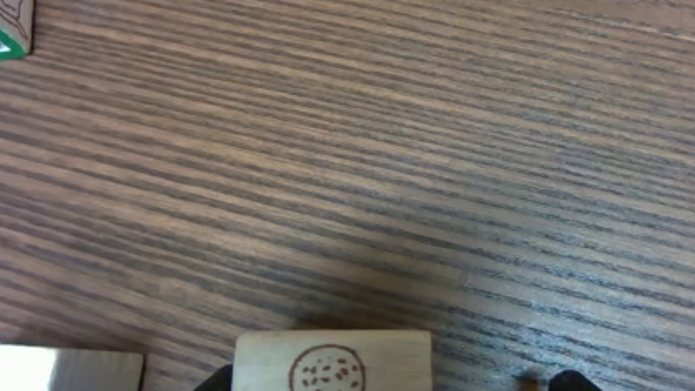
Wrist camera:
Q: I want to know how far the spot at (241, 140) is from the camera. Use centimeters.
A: 13.0
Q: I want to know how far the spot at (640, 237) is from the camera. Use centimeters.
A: 11.0
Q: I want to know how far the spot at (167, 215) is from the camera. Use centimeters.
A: 12.7
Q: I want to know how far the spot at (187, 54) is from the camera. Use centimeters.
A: 14.0
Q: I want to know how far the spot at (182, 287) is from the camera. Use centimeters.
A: 12.1
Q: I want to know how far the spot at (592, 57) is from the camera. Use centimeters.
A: 12.5
